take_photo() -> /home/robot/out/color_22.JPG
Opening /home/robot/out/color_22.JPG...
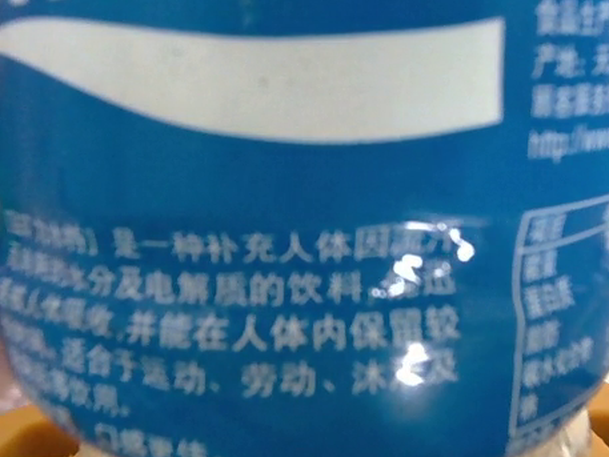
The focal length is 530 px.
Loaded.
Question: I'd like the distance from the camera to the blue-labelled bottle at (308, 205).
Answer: approx. 5 centimetres

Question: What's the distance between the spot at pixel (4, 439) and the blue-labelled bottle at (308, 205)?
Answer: approx. 5 centimetres

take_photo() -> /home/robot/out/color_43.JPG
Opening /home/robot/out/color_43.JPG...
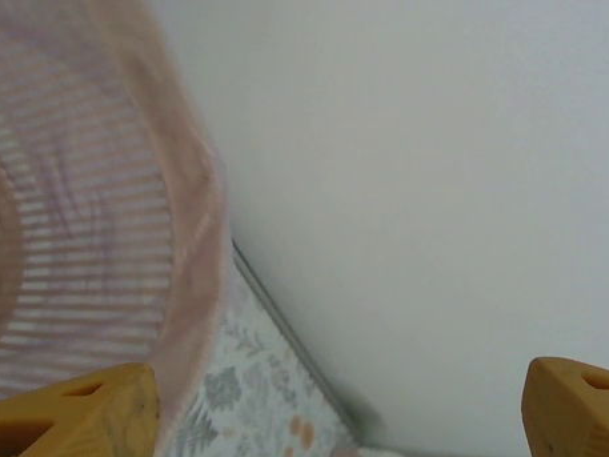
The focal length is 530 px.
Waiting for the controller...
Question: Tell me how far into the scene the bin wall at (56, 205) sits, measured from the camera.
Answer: approx. 20 centimetres

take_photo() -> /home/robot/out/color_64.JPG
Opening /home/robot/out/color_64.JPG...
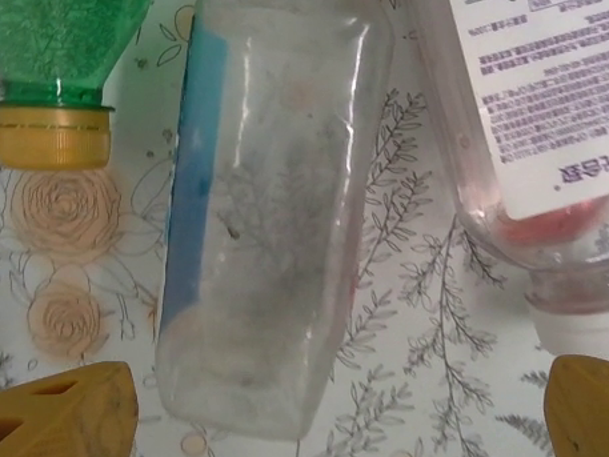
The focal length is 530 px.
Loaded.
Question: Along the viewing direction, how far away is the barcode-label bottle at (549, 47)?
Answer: approx. 14 centimetres

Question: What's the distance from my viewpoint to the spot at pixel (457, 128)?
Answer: approx. 15 centimetres

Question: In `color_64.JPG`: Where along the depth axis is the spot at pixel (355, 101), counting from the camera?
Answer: approx. 13 centimetres

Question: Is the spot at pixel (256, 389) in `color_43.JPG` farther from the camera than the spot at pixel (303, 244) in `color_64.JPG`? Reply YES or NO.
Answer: YES

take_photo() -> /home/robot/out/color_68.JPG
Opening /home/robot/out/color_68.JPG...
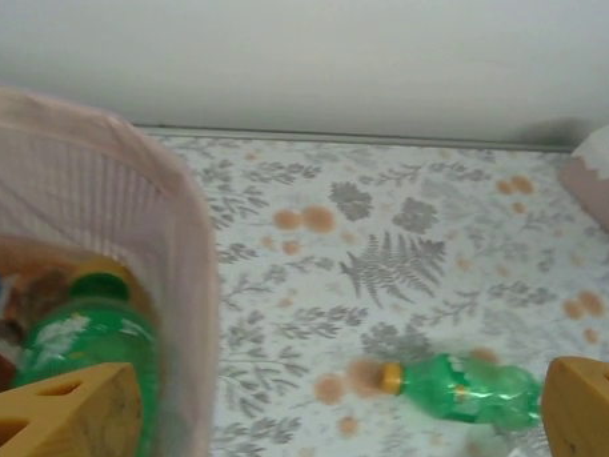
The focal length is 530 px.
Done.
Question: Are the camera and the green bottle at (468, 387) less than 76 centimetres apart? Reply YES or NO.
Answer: YES

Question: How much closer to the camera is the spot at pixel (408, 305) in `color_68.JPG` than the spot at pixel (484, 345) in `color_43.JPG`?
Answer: 13 centimetres

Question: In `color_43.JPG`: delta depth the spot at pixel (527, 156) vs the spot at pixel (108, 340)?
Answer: approx. 30 centimetres

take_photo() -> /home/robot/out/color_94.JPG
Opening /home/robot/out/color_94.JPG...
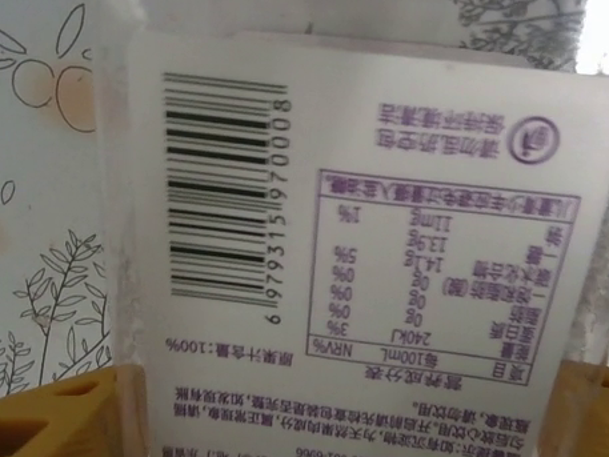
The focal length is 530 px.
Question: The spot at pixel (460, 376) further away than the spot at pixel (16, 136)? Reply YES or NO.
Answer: NO

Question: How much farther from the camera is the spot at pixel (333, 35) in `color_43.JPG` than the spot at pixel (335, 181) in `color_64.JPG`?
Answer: 33 centimetres

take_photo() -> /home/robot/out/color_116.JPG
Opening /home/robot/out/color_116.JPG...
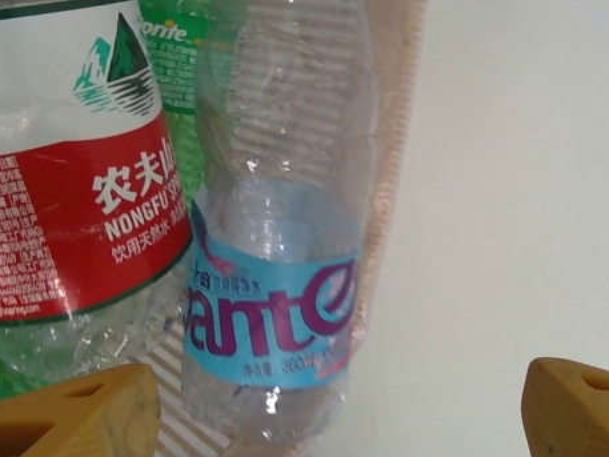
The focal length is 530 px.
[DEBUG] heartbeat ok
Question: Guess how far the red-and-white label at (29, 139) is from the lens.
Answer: approx. 10 centimetres

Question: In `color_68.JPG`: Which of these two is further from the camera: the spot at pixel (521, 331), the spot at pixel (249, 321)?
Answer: the spot at pixel (521, 331)

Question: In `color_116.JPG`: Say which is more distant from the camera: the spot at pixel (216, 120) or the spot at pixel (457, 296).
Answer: the spot at pixel (457, 296)

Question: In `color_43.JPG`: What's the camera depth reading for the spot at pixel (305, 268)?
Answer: approx. 73 centimetres

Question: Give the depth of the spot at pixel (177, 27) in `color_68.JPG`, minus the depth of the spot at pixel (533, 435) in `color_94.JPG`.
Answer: 51 centimetres

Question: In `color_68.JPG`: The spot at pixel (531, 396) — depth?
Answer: approx. 52 centimetres

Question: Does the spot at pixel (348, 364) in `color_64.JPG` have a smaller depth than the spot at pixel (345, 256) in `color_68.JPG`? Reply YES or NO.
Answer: YES

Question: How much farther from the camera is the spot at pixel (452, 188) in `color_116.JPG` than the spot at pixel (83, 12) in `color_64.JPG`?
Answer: 39 centimetres

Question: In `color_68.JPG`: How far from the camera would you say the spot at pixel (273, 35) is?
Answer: approx. 61 centimetres

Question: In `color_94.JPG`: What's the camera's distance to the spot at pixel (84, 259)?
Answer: approx. 12 centimetres

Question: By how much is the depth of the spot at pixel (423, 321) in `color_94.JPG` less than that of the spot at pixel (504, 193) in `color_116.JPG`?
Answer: 43 centimetres

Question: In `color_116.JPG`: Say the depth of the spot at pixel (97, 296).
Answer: approx. 12 centimetres

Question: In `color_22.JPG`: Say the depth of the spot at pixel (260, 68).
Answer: approx. 5 centimetres

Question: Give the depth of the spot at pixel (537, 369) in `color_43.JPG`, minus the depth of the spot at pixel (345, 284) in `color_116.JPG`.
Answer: -5 centimetres

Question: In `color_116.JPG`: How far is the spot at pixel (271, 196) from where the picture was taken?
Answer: approx. 14 centimetres

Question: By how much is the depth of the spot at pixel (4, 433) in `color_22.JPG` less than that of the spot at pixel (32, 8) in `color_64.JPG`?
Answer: 6 centimetres

